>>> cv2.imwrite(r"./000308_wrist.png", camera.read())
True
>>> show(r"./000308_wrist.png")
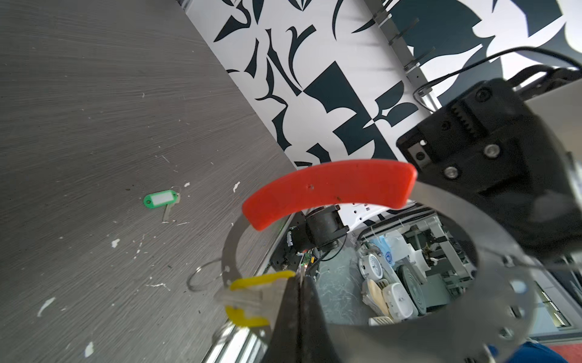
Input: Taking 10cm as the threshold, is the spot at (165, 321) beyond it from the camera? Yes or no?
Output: yes
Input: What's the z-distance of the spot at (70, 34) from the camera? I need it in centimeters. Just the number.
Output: 35.0
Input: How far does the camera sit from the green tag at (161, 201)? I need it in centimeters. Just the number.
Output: 33.0
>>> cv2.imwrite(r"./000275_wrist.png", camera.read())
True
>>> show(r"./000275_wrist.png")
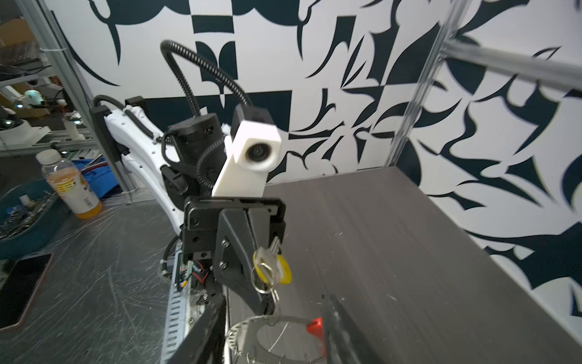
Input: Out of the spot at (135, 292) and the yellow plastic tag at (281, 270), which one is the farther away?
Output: spot at (135, 292)
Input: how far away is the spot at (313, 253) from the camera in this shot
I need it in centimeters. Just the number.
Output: 57.0
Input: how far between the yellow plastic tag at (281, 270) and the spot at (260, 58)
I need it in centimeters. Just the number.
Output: 56.4
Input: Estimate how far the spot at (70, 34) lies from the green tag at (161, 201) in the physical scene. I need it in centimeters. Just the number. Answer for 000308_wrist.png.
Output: 31.6
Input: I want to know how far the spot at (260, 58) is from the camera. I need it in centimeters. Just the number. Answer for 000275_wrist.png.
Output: 57.0
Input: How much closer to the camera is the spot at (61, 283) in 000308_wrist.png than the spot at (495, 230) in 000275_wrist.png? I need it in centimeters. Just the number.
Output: 41.0
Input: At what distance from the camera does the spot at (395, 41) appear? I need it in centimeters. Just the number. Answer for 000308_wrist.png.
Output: 54.2
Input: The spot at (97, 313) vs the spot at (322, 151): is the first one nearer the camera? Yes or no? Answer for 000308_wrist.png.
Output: yes
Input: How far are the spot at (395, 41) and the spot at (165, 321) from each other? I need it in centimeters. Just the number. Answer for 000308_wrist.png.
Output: 72.7
